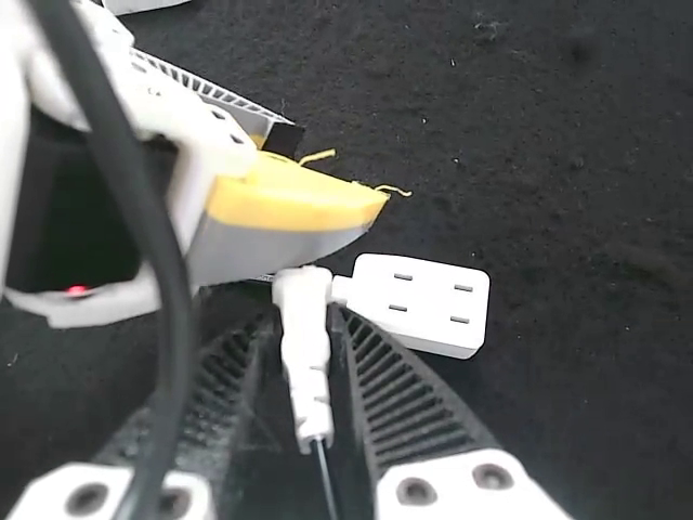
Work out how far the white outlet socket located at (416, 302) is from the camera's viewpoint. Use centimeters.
Maybe 17.1 centimeters.
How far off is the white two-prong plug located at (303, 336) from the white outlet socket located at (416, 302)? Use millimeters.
Somewhere around 63 millimeters.
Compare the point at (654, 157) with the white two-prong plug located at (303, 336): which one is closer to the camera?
That would be the white two-prong plug located at (303, 336).
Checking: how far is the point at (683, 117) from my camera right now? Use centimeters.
Depth: 24.0 centimeters.
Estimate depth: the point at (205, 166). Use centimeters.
Somewhere near 8.4 centimeters.
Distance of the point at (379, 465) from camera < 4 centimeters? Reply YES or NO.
NO
